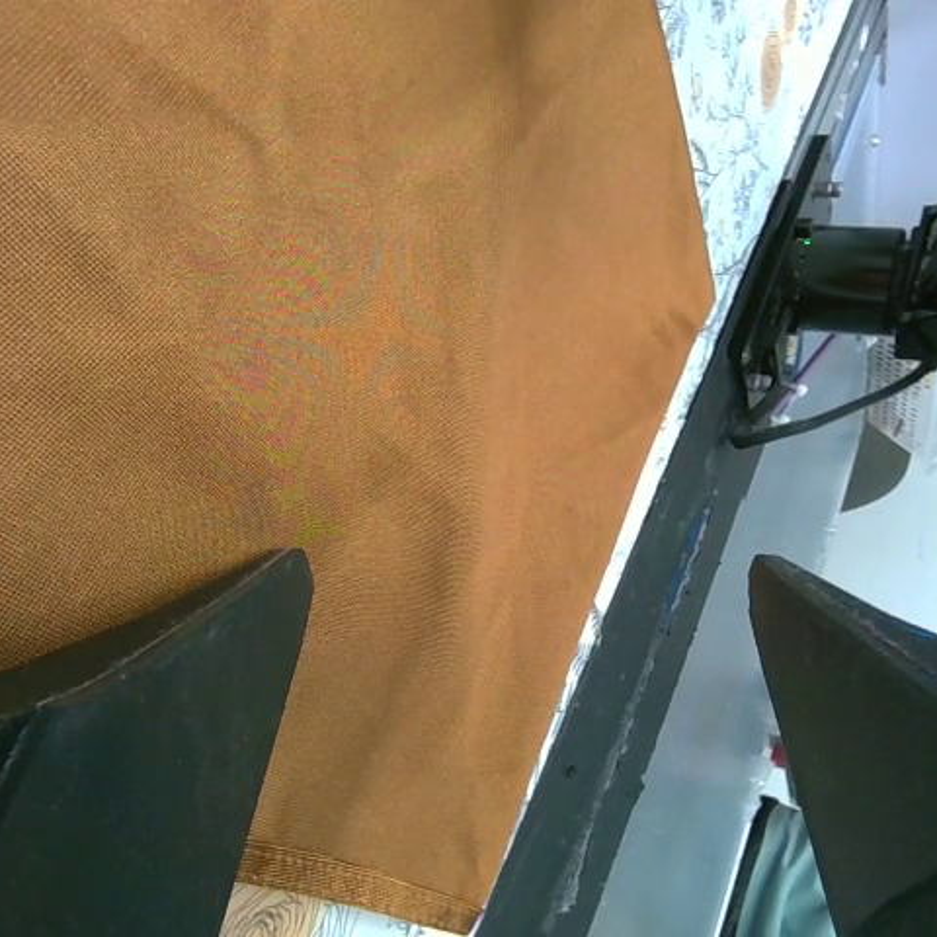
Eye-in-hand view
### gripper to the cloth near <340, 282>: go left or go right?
left

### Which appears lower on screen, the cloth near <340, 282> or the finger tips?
the finger tips

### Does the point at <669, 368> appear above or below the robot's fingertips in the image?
above

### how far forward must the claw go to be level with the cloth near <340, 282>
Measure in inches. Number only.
1.6

